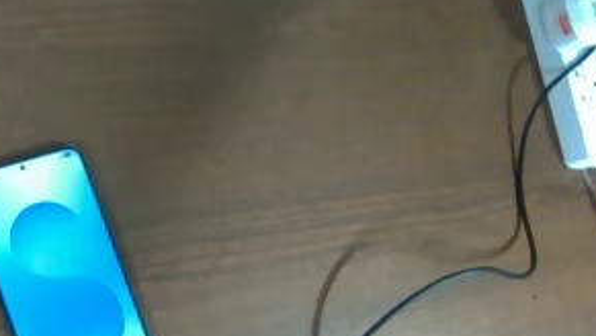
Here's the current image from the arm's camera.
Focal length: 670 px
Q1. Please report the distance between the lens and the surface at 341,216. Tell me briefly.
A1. Around 0.504 m.

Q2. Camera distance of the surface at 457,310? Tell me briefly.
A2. The surface at 457,310 sits about 0.542 m away.

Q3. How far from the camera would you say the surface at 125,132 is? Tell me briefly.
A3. 0.431 m or so.

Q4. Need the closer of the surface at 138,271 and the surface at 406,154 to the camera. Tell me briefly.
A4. Closer: the surface at 138,271

